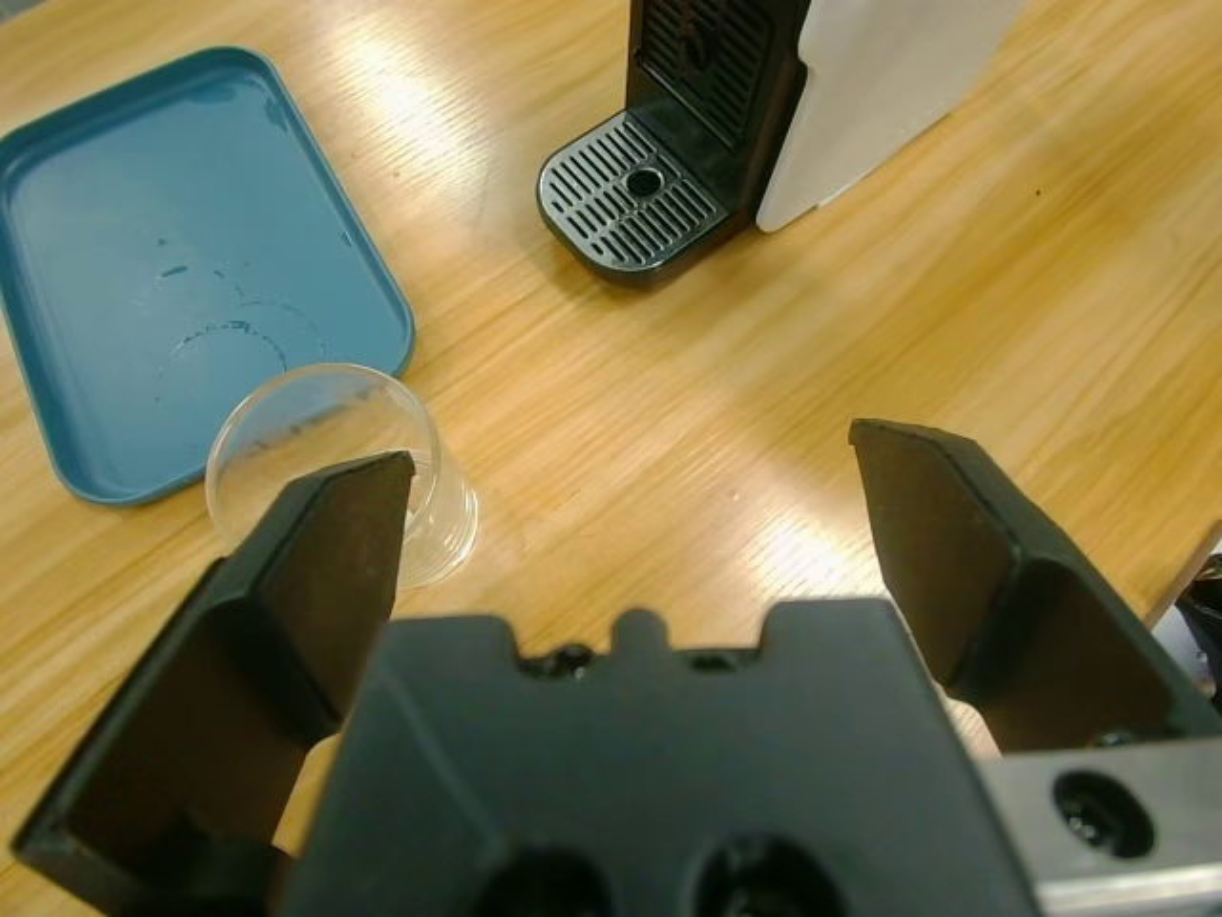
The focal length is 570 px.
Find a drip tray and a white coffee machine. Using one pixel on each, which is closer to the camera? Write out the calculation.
Drip tray: at (621, 201), depth ≈ 28.5 cm
White coffee machine: at (766, 104), depth ≈ 23.0 cm
Depths: 23.0 < 28.5
Closer: white coffee machine
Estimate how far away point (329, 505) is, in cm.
9.0
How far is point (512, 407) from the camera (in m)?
0.280
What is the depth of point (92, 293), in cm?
27.9
